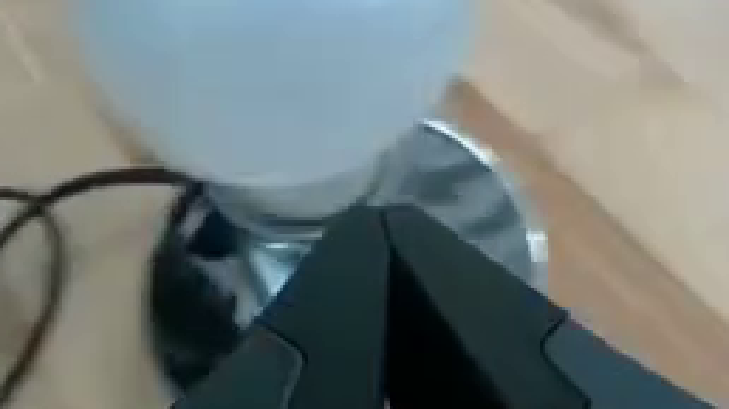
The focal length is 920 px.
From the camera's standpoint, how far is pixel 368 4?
0.385 ft

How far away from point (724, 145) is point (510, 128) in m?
0.06

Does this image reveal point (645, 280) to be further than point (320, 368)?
Yes

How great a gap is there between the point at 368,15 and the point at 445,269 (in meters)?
0.04

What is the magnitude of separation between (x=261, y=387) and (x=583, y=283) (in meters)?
0.18

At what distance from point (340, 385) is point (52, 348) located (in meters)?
0.20

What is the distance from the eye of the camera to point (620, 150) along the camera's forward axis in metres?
0.25

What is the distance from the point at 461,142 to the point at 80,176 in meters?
0.11

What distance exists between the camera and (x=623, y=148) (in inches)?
9.99

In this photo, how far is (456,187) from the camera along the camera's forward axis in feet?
0.81

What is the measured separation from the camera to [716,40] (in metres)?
0.27

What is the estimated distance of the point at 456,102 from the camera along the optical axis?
267 millimetres

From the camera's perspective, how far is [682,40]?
26.8 cm

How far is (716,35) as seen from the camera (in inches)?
10.53

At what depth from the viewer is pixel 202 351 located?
23.5 cm

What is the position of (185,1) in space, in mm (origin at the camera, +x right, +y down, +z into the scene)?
(-23, -26, 114)

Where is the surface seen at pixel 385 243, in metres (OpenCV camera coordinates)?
(0.002, 0.004, 0.095)

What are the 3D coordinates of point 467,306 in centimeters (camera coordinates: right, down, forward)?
(0.9, 0.8, 8.1)
